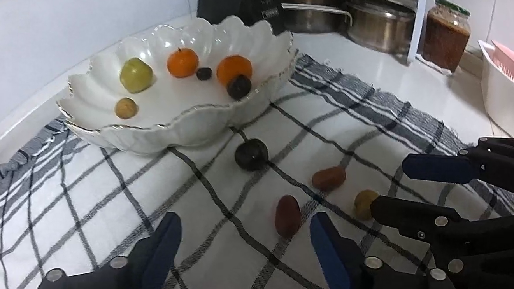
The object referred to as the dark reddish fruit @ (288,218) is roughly 0.031 m long.
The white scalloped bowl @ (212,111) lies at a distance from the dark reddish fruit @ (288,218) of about 0.091 m.
